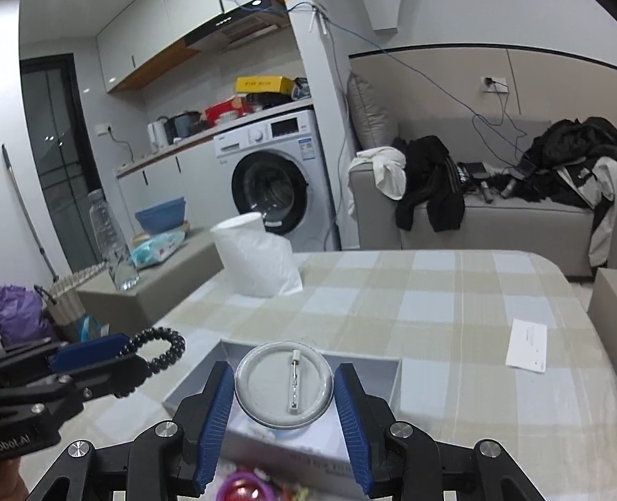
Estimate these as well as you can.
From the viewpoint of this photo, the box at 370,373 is 23 cm away.
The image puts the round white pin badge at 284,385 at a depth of 12 cm.
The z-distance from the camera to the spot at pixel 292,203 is 156 cm.
